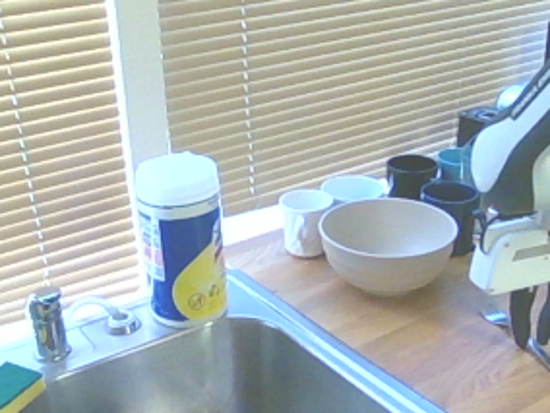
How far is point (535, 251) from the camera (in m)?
0.857
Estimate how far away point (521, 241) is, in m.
0.839
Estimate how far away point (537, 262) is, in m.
0.861
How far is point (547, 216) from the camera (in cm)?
82.9
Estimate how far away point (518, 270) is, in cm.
85.5
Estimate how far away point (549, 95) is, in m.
0.632
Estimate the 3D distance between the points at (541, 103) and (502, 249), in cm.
23.4
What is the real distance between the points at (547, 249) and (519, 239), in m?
0.049
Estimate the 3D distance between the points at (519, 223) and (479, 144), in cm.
15.7
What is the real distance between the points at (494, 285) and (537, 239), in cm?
6.9
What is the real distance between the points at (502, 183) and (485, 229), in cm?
13.4
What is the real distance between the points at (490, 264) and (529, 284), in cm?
6.9
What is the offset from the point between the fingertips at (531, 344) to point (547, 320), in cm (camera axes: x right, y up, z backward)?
1.6, 3.0, 0.7
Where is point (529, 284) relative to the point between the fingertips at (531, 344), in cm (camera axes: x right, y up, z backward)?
-3.0, 8.0, 6.9
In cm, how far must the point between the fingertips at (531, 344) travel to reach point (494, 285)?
14.2
